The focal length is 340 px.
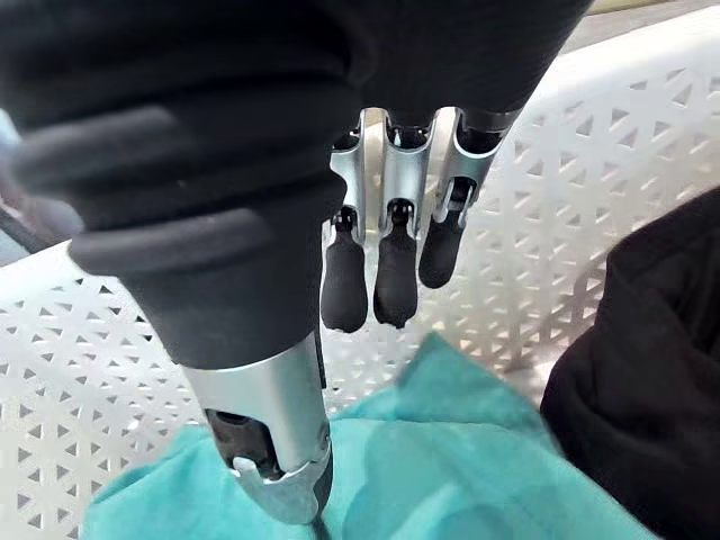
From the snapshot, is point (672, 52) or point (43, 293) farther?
point (43, 293)

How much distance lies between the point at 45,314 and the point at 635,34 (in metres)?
0.289

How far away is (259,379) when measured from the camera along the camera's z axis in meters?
0.062

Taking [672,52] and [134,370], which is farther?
[134,370]

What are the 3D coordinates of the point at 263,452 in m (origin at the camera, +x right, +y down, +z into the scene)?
(-0.018, 0.035, 0.070)

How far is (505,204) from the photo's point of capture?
150 millimetres

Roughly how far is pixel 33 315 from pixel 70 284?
0.032m

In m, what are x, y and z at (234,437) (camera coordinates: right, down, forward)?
(-0.023, 0.031, 0.067)

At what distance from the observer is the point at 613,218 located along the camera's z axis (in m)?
0.154

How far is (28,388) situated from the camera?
18.8 centimetres

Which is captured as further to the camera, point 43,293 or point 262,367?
point 43,293

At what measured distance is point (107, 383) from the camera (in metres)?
0.212

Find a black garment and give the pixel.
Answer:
(646, 359)

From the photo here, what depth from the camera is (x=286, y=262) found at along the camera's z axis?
54mm

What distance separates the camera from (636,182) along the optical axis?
0.145m

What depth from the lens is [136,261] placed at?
0.048m

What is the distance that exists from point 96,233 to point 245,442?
0.151 ft

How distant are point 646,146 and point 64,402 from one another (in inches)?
12.70
